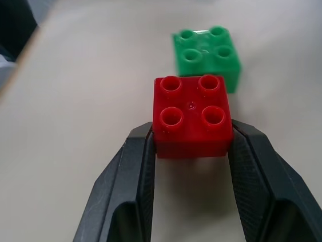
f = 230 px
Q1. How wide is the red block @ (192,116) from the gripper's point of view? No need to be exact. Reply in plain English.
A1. The true width of the red block @ (192,116) is 1 inch.

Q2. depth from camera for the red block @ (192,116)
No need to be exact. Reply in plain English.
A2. The estimated depth of the red block @ (192,116) from the camera is 3 inches.

